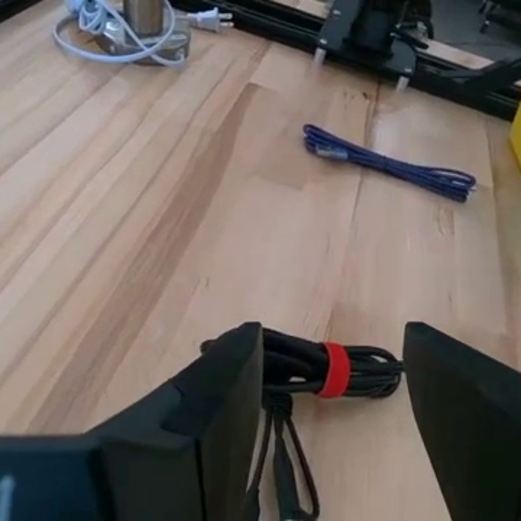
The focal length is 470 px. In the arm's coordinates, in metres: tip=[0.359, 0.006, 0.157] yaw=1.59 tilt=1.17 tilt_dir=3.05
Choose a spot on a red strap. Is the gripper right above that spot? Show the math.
Red strap: at (340, 366)
Spot straight below the gripper: below the picture
Offset right in the picture ~ 0.046 m
Offset up in the picture ~ 0.080 m
Picture right, in the arm's axes = (cos(yaw), sin(yaw)) = (cos(1.59), sin(1.59)) = (-0.019, 1.000)
Picture up, in the arm's axes = (-sin(yaw), cos(yaw)) = (-1.000, -0.019)
Move = offset right * picture right + offset up * picture up = 0.046 * (-0.019, 1.000) + 0.080 * (-1.000, -0.019) = (-0.081, 0.044) m
Target = tip + move = (0.359, 0.006) + (-0.081, 0.044) = (0.278, 0.050) m
Length of the move = sqrt((-0.081)**2 + 0.044**2) = 0.092 m
Lined up (within 0.02 m)? 0.092 >= 0.02, so no
